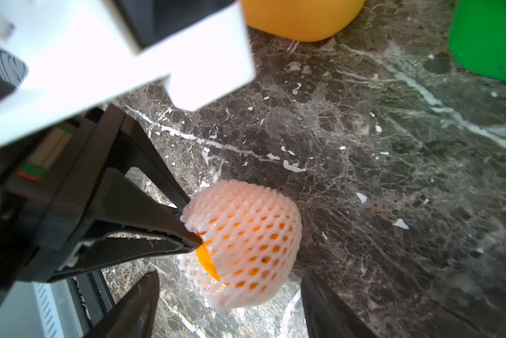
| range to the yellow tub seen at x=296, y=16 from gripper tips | 8 inches. |
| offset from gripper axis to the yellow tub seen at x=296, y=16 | Right by 2 inches, then up by 5 inches. |
